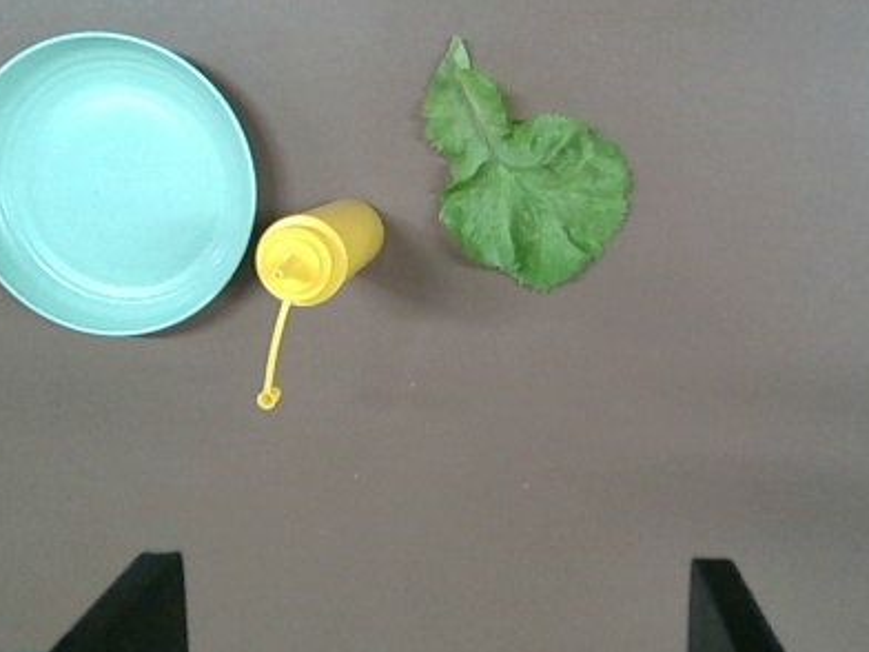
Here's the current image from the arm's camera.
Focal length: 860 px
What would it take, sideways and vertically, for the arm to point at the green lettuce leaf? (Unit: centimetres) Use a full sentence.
Getting the TCP in line with the green lettuce leaf takes 3.8 cm right and 6.0 cm up.

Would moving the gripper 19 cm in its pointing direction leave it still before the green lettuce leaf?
Yes

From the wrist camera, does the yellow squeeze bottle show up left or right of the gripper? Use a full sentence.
With the gripper as reference, the yellow squeeze bottle sits to the left.

